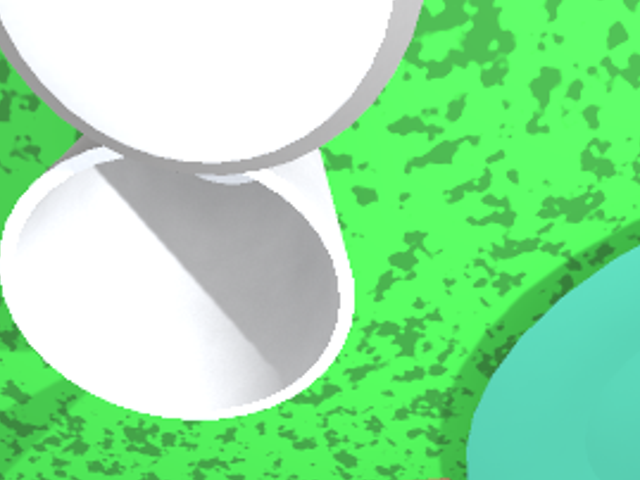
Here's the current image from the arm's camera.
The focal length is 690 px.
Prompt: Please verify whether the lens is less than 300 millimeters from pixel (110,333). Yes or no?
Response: yes

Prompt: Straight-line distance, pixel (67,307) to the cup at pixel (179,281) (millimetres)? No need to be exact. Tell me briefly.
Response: Around 40 millimeters.

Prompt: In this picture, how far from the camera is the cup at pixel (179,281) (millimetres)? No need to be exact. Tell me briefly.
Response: Looks like 200 millimeters.

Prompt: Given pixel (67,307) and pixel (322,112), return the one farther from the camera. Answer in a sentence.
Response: Pixel (67,307) is the farther one.

